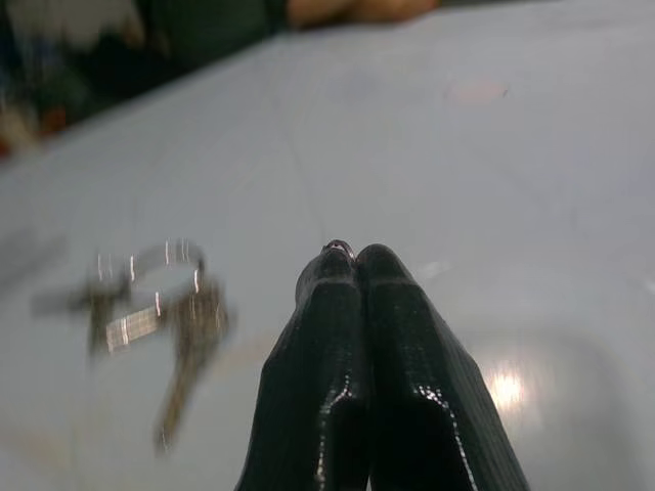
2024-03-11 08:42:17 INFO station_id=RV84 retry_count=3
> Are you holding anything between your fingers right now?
No, the black fingers are closed together with nothing visible held between them.
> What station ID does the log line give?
RV84
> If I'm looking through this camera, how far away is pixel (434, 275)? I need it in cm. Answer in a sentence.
The range from the camera to pixel (434, 275) is 17.6 cm.
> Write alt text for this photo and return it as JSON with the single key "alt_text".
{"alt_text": "Two black gripper fingers above a pale grey surface, with a blurry bunch of keys to the left"}
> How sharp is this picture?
The black fingers are fairly clear, but much of the rest is blurred.
